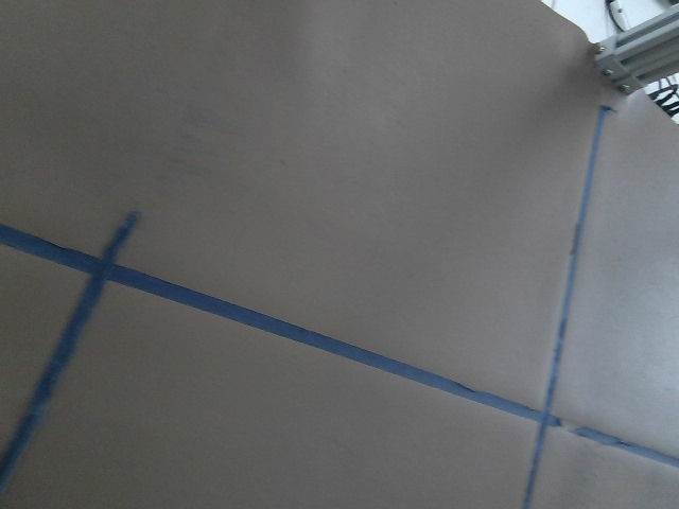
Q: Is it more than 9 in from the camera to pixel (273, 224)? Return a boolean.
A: true
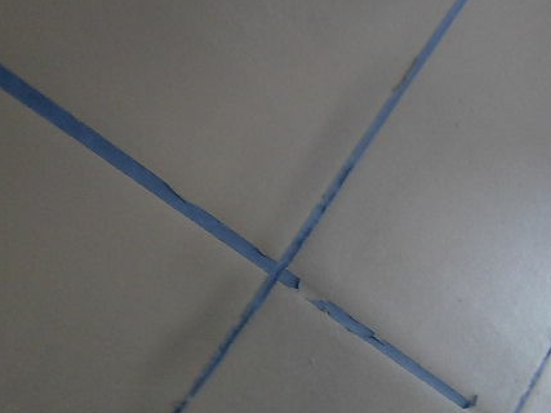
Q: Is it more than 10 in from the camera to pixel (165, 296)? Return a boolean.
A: true
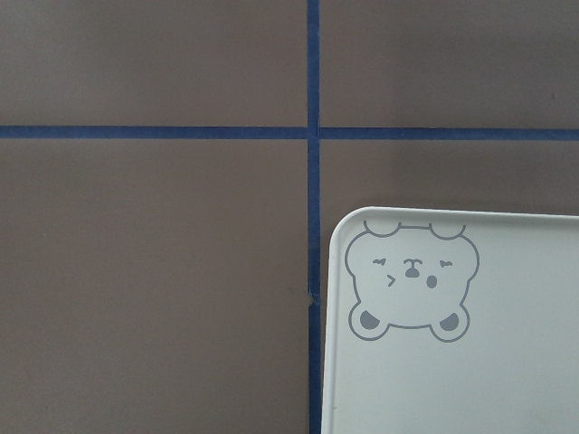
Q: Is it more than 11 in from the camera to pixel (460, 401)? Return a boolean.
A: true
